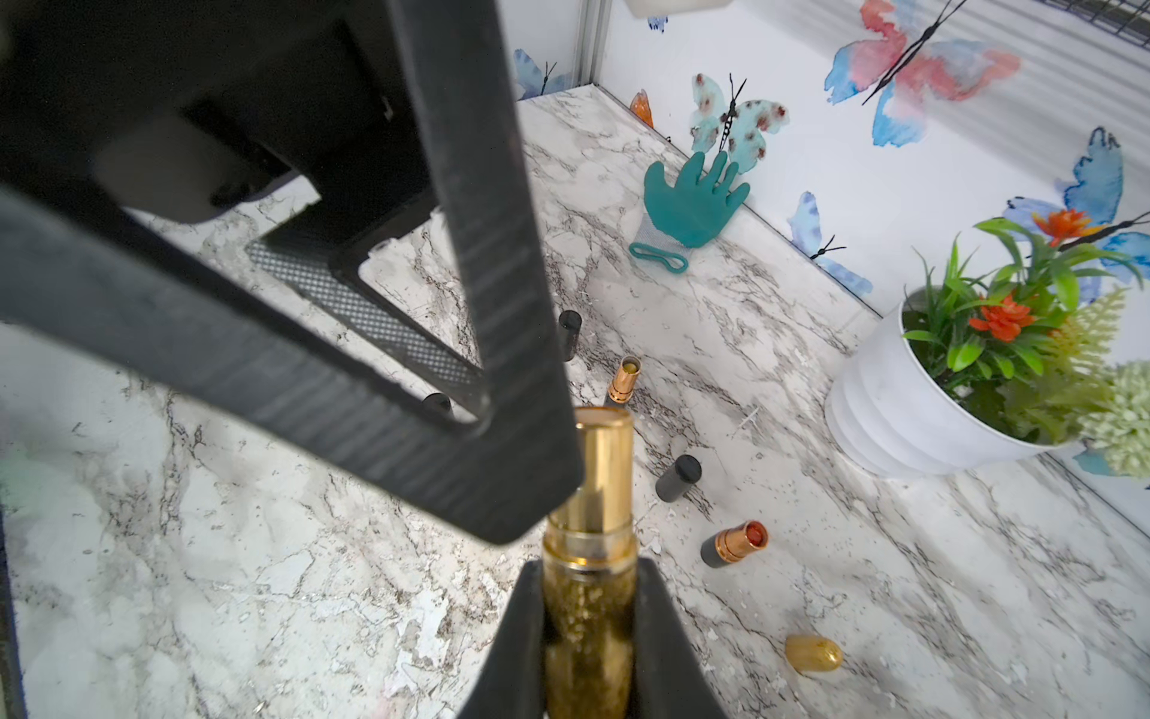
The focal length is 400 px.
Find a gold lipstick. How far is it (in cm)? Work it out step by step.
Location: (601, 595)
Edges: (542, 563), (636, 563)
Apparent size = 636 - 542 = 94 px
Physical size ≈ 1.8 cm
Depth = focal length × physical size / apparent size = 400 × 1.8 / 94 = 7.7 cm
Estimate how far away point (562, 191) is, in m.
0.492
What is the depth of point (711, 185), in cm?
52.1
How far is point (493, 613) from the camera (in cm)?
25.8
